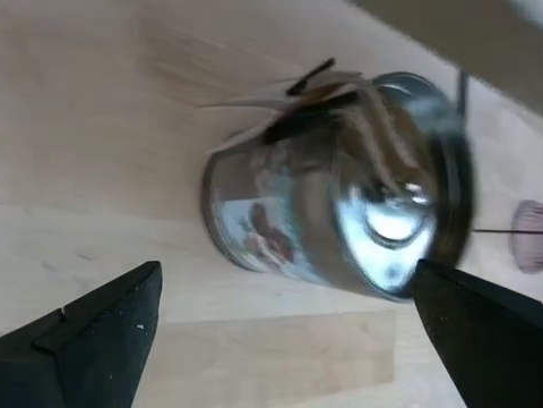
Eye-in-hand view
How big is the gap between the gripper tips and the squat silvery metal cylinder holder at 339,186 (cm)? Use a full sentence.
The Euclidean distance from the gripper fingertips to the squat silvery metal cylinder holder at 339,186 is 3.0 centimetres.

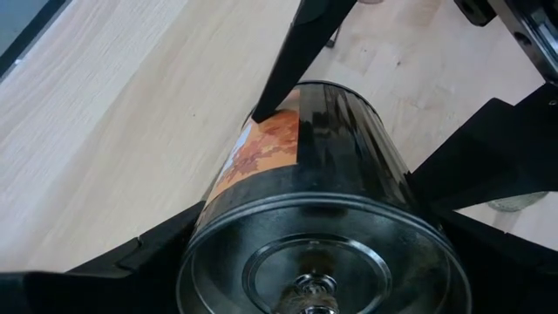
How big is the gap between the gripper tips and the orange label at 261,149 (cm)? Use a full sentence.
The Euclidean distance from the gripper fingertips to the orange label at 261,149 is 3.7 centimetres.

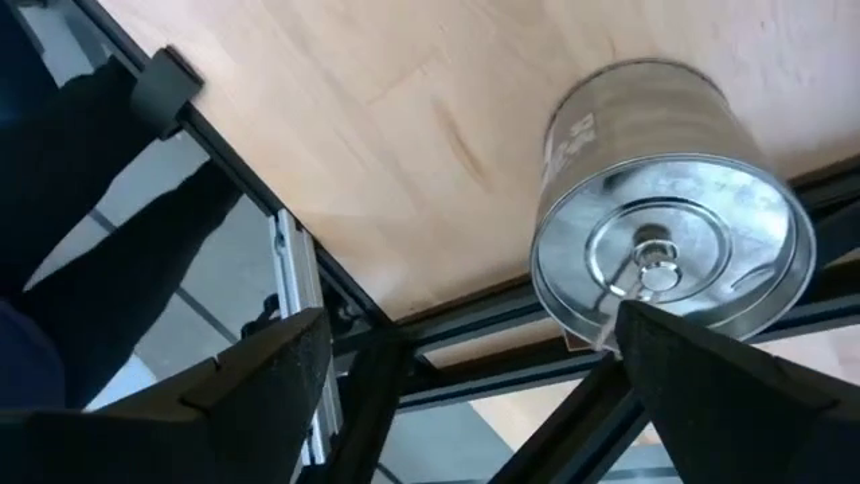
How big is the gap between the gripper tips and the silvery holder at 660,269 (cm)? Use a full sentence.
The Euclidean distance from the gripper fingertips to the silvery holder at 660,269 is 5.9 centimetres.

